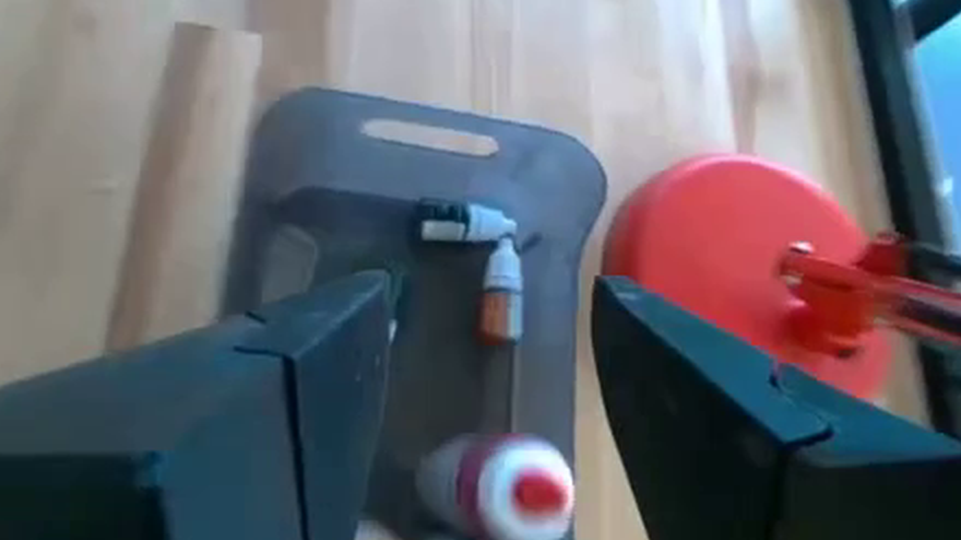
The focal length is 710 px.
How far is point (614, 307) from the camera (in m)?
0.09
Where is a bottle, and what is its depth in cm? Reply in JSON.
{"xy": [499, 318], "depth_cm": 32.3}
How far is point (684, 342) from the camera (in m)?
0.08
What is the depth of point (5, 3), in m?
0.33
